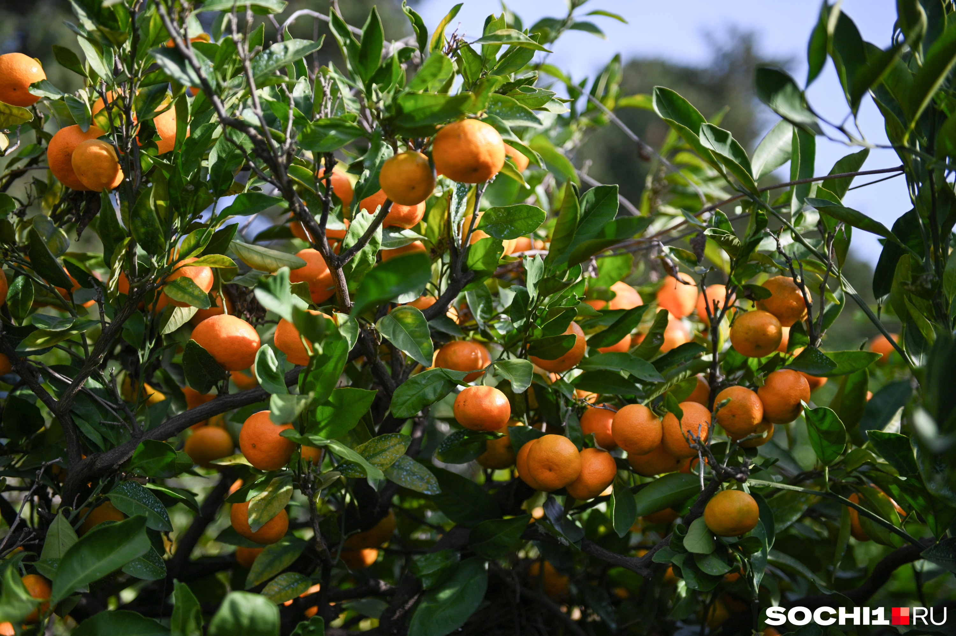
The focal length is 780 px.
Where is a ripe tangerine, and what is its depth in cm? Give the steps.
Position in the image: (228, 340)
Edges: (198, 324), (254, 356)
Size in the image = √((254 - 198)² + (356 - 324)²) = 64 px
True size ≈ 5.5 cm
Depth = focal length · true size / size in the image = 780 · 5.5 / 64 = 67.0 cm
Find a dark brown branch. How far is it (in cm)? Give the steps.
Position in the image: (165, 431)
Edges: (64, 485), (301, 368)
Size in the image = √((301 - 64)² + (485 - 368)²) = 264 px
True size ≈ 22.8 cm
Depth = focal length · true size / size in the image = 780 · 22.8 / 264 = 67.4 cm
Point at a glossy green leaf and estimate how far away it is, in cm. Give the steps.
Position in the image: (99, 555)
Edges: (50, 601), (145, 523)
Size in the image = √((145 - 50)² + (601 - 523)²) = 123 px
True size ≈ 8.7 cm
Depth = focal length · true size / size in the image = 780 · 8.7 / 123 = 55.2 cm
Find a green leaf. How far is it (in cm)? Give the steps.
Position in the image: (856, 220)
Edges: (808, 198), (918, 256)
Size in the image = √((918 - 808)² + (256 - 198)²) = 124 px
True size ≈ 10.4 cm
Depth = focal length · true size / size in the image = 780 · 10.4 / 124 = 65.4 cm
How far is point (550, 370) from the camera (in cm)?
74.5
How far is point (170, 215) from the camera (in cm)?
67.7
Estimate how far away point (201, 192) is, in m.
0.673
